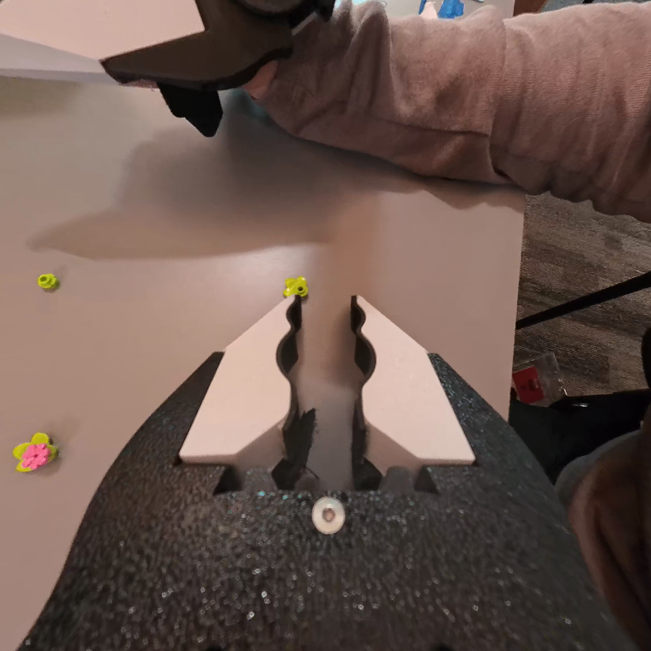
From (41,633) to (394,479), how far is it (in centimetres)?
6.1

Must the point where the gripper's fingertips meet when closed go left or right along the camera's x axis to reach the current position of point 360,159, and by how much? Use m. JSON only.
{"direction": "right", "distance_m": 0.025}

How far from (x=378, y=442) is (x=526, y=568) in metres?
0.032

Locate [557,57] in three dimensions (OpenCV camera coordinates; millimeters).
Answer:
(128, -148, 150)

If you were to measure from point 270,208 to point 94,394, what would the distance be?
13.7 centimetres

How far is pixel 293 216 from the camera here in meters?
0.172

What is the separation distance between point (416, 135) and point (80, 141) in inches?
8.10

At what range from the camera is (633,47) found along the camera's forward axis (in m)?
0.148

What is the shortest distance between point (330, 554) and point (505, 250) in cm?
20.6

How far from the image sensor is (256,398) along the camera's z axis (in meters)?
0.077

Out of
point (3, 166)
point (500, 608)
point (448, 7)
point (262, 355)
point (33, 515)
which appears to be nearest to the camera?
point (500, 608)

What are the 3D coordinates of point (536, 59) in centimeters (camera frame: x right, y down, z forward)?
(11.6, -14.6, 15.0)

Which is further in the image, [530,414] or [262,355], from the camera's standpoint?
[530,414]

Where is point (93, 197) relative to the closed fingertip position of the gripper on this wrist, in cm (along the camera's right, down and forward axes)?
(-13.5, -5.9, 0.6)

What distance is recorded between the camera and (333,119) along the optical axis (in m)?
0.166

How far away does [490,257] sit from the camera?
0.599 ft

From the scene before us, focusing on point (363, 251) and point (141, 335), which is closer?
point (141, 335)

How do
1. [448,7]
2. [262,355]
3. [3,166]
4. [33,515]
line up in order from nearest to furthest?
1. [262,355]
2. [33,515]
3. [3,166]
4. [448,7]

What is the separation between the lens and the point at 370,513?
0.164ft

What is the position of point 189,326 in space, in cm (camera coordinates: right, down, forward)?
(-7.2, 0.0, 14.6)

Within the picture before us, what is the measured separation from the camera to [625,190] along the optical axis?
0.184 meters

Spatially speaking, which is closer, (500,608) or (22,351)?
(500,608)

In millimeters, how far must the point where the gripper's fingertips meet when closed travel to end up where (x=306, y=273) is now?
22

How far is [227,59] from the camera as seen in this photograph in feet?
0.352

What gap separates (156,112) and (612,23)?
10.63 inches

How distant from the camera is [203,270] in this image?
0.508 feet

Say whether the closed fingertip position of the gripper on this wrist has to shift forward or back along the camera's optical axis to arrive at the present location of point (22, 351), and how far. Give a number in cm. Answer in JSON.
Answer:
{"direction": "back", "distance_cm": 2.0}
